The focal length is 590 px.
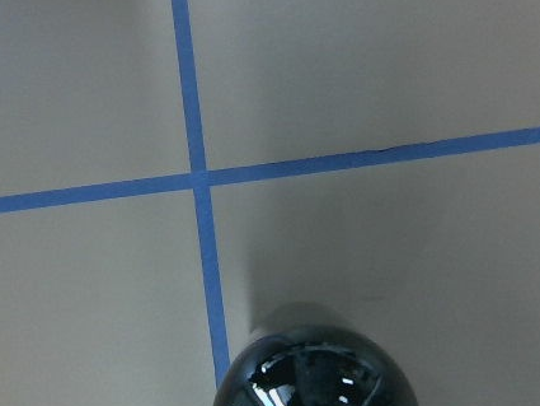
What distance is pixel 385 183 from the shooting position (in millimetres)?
362

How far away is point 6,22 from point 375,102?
236mm

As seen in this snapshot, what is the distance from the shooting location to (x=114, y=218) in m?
0.365

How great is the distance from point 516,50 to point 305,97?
134 mm

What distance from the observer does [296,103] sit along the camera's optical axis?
0.368 meters

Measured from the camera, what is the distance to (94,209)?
366mm

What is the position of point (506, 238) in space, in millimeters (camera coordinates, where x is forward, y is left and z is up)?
(356, -144, -22)

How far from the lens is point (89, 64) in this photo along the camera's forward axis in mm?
374

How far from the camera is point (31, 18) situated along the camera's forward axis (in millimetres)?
378

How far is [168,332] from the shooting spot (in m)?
0.357

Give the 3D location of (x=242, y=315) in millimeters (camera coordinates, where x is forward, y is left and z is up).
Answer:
(357, 17, -69)

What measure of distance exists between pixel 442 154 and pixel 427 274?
7.4 cm

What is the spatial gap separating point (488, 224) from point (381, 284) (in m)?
0.075

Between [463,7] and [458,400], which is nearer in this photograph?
[458,400]

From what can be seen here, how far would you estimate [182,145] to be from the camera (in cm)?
36.8

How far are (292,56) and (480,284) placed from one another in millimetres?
182

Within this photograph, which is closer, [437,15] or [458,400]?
[458,400]

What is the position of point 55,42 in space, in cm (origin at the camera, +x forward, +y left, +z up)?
(37.6, 13.4, 10.0)

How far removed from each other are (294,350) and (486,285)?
0.652ft

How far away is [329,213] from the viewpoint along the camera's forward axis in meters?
0.361
